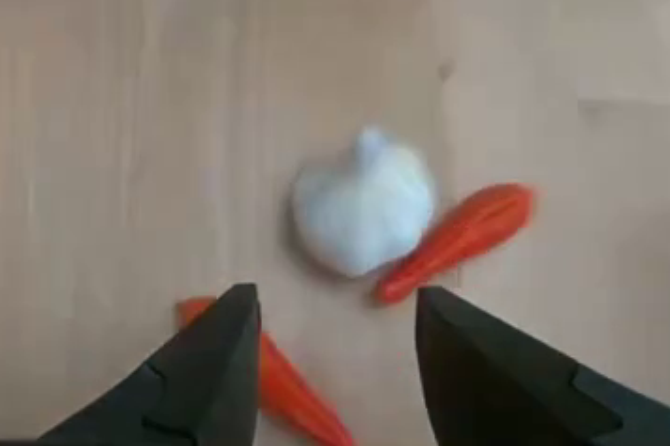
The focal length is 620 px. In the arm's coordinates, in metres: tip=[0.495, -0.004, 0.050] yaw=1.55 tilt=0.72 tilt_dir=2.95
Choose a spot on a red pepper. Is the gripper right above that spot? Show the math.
Red pepper: at (292, 390)
Spot straight below the gripper: (288, 349)
Gap right in the image ~ -0.001 m
Gap up in the image ~ -0.011 m
Image right, in the arm's axes = (cos(yaw), sin(yaw)) = (cos(1.55), sin(1.55)) = (0.021, 1.000)
Image up, in the arm's axes = (-sin(yaw), cos(yaw)) = (-1.000, 0.021)
Move = gap right * image right + gap up * image up = -0.001 * (0.021, 1.000) + (-0.011) * (-1.000, 0.021) = (0.011, -0.001) m
New position = tip + move = (0.495, -0.004) + (0.011, -0.001) = (0.506, -0.005) m
Distance to move = sqrt(0.011**2 + (-0.001)**2) = 0.011 m
Lined up (within 0.02 m)? 0.011 < 0.02, so yes
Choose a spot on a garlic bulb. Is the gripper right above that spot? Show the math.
Garlic bulb: at (362, 206)
Spot straight below the gripper: (288, 349)
Gap right in the image ~ 0.013 m
Gap up in the image ~ 0.030 m
Image right, in the arm's axes = (cos(yaw), sin(yaw)) = (cos(1.55), sin(1.55)) = (0.021, 1.000)
Image up, in the arm's axes = (-sin(yaw), cos(yaw)) = (-1.000, 0.021)
Move = gap right * image right + gap up * image up = 0.013 * (0.021, 1.000) + 0.030 * (-1.000, 0.021) = (-0.030, 0.014) m
New position = tip + move = (0.495, -0.004) + (-0.030, 0.014) = (0.465, 0.010) m
Distance to move = sqrt((-0.030)**2 + 0.014**2) = 0.033 m
Lined up (within 0.02 m)? 0.033 >= 0.02, so no
